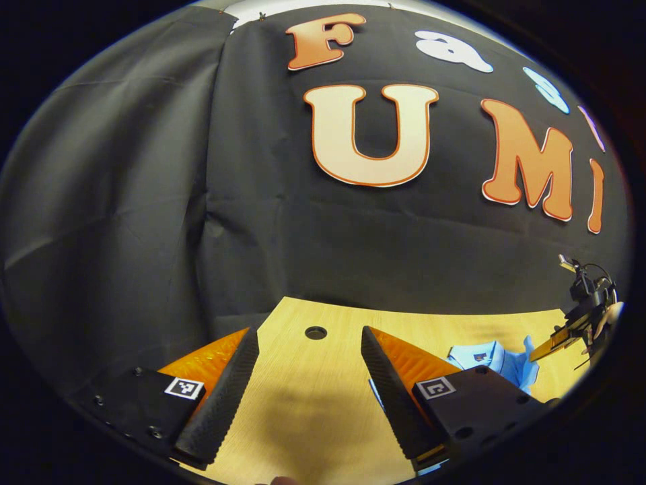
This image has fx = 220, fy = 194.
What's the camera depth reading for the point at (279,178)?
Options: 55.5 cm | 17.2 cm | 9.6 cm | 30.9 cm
55.5 cm
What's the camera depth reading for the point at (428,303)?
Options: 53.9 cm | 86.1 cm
53.9 cm
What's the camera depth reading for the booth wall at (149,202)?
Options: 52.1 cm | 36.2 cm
36.2 cm
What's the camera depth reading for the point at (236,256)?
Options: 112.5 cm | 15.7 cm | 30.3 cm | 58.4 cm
58.4 cm
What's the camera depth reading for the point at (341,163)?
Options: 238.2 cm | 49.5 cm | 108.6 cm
49.5 cm
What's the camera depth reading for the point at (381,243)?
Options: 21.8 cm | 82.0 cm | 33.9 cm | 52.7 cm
52.7 cm
